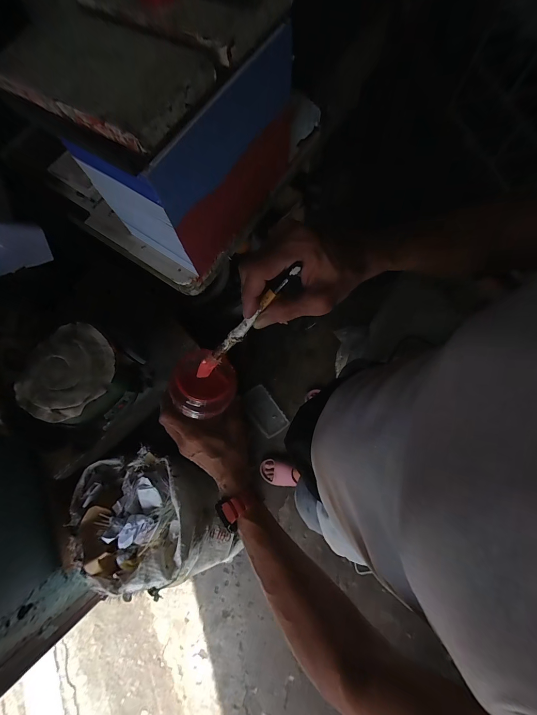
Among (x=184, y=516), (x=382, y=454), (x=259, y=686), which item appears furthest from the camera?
(x=259, y=686)

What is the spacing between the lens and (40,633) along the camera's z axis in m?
0.75

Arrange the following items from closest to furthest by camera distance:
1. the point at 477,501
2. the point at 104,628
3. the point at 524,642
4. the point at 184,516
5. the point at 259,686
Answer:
the point at 524,642, the point at 477,501, the point at 184,516, the point at 259,686, the point at 104,628

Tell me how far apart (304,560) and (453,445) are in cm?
23.3

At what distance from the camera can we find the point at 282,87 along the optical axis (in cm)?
56.0

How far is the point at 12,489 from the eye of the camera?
2.476ft

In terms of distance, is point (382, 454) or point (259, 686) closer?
point (382, 454)

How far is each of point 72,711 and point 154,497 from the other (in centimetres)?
190.1

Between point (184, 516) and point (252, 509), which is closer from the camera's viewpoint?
point (252, 509)

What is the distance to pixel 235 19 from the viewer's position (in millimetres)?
387

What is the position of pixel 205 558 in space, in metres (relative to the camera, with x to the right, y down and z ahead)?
(-0.218, 0.699, 1.008)

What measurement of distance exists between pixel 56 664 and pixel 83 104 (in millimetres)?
2576

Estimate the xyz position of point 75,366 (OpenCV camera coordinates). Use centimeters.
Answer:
(-38.9, 1.7, 58.6)

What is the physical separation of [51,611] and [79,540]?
207 mm

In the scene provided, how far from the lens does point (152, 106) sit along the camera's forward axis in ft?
1.13

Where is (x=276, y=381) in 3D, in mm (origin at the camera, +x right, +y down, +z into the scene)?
(42, 127, 1533)

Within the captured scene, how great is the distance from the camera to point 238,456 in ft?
1.28

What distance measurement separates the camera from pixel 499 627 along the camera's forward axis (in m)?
0.14

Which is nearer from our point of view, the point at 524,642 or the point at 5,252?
the point at 524,642

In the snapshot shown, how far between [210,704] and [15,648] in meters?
1.00

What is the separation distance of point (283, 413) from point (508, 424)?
1.29 m

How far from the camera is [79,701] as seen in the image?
5.270 feet

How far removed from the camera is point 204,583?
128.4 cm
